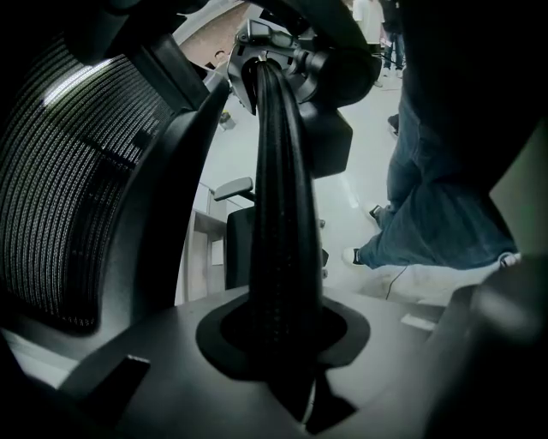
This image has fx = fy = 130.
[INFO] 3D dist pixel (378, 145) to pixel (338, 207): 83.9 centimetres
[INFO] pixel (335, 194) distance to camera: 107.3 centimetres
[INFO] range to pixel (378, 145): 101.0 centimetres
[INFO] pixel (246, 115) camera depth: 221.0 centimetres
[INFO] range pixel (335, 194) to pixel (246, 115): 250.1 centimetres
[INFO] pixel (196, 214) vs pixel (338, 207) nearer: pixel (196, 214)
